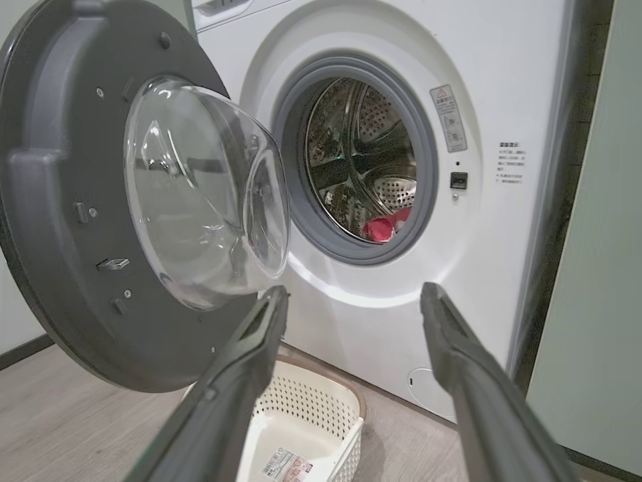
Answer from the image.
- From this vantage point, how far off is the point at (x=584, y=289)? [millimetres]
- About 364 mm
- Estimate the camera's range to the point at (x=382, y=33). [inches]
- About 16.3 in
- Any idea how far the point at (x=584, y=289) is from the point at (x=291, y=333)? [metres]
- About 0.639 m
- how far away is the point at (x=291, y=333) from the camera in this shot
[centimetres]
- About 83.5 cm
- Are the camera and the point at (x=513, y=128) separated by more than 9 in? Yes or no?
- Yes
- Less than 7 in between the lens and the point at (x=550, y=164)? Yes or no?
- No
